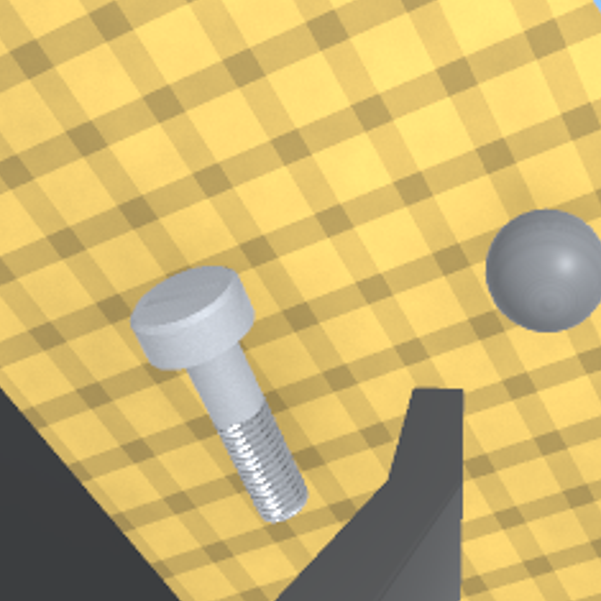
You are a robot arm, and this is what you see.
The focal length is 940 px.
3D distance between the ball at 546,269 and the bolt at 203,341: 11.2 centimetres
the ball at 546,269 depth from viewpoint: 27.8 centimetres
Euclidean distance the surface at 113,193 to the surface at 563,300: 15.6 centimetres
measured depth of the bolt at 203,341: 31.6 centimetres
